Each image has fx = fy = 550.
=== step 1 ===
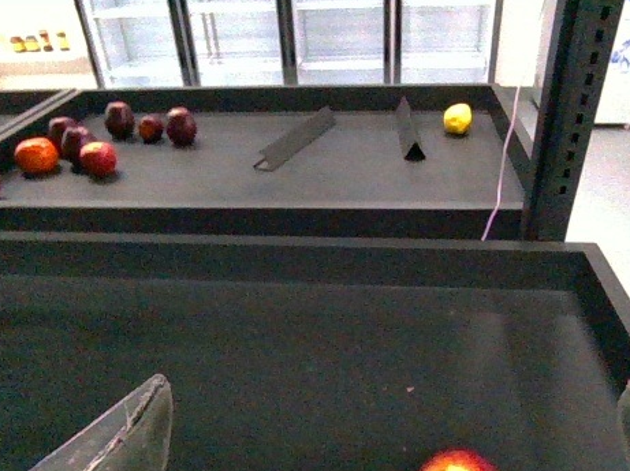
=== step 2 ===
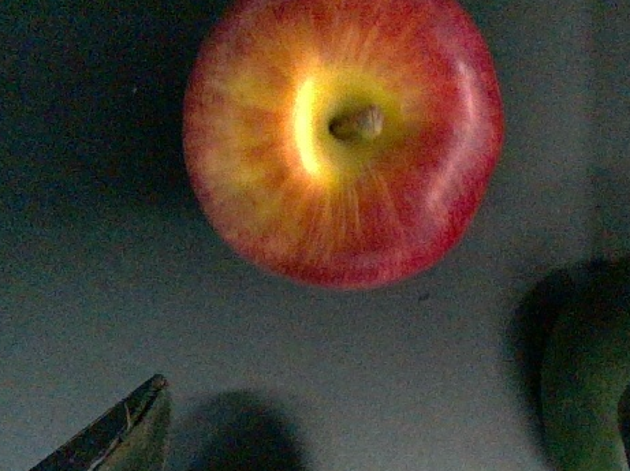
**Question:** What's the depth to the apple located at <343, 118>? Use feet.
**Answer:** Looks like 0.4 feet.

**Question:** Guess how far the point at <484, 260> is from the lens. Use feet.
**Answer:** Somewhere near 0.6 feet.

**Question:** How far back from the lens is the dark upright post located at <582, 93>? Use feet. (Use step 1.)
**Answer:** It's about 2.2 feet away.

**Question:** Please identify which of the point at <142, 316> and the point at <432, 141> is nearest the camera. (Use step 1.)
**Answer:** The point at <142, 316> is in front.

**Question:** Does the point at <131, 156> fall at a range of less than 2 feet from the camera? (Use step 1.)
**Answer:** No

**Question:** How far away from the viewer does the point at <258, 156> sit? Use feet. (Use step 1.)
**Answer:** Its depth is about 4.1 feet.

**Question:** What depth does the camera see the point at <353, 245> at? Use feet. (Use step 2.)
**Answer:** Somewhere near 0.4 feet.

